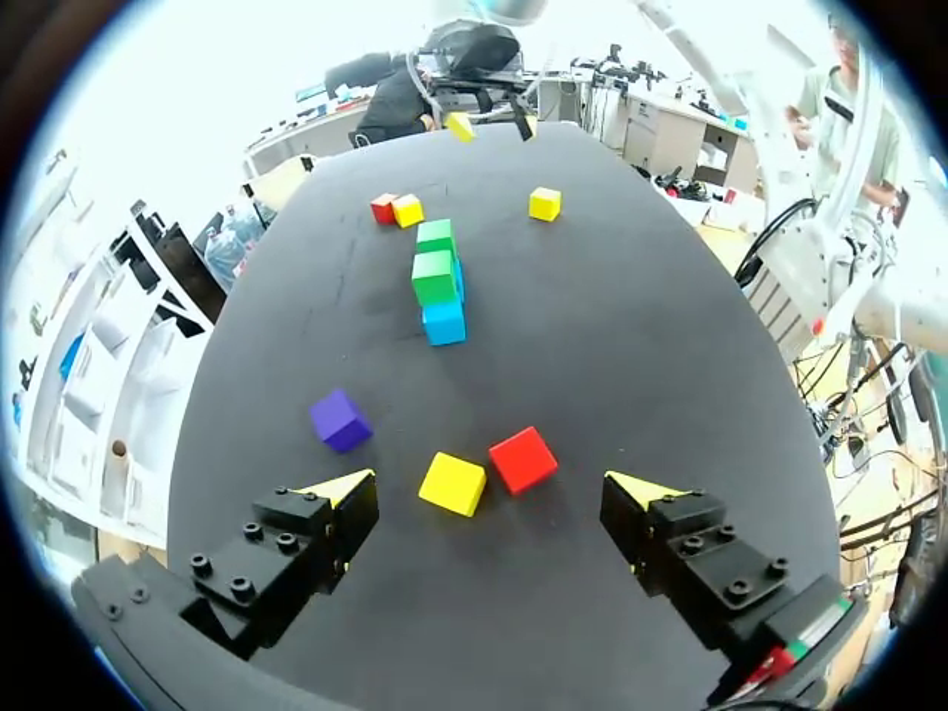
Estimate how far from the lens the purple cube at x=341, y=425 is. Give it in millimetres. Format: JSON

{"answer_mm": 194}

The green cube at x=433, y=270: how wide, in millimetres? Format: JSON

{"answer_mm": 32}

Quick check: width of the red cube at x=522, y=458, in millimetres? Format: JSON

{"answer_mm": 31}

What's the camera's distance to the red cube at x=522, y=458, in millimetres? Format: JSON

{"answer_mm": 178}

